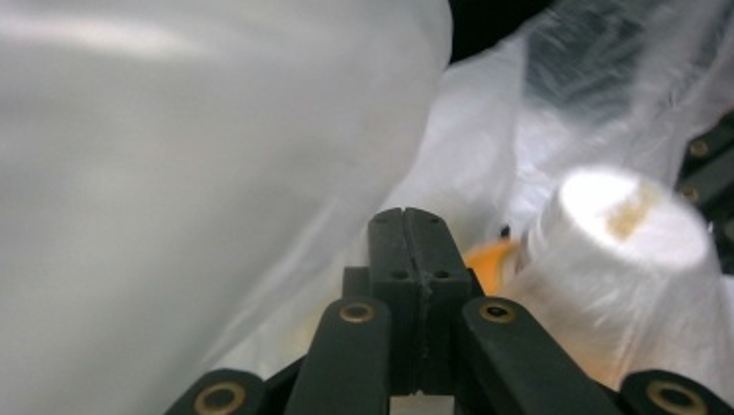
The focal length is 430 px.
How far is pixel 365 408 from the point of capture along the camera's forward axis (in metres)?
0.055

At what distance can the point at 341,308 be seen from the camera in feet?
0.257

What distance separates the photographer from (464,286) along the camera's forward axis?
8.7cm

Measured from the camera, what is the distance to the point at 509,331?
0.072 m

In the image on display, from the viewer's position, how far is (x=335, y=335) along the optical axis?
0.071 m

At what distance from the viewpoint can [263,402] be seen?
0.061m

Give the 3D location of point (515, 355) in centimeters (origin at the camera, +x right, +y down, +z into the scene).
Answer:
(2.3, 2.3, 6.5)

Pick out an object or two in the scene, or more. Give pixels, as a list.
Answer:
- bag film [145,179]
- white cap [621,243]

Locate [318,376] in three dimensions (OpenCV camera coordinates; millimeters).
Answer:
(-7, 25, 61)

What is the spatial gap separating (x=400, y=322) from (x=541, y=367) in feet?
0.102

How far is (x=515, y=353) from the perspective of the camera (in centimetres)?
6.6

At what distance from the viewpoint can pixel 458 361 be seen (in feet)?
0.259

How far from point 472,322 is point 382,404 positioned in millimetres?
25
